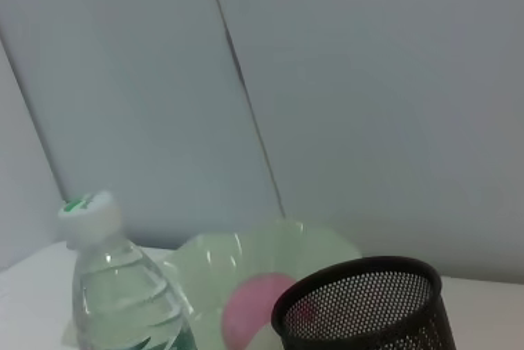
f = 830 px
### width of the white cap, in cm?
Approx. 3.1 cm.

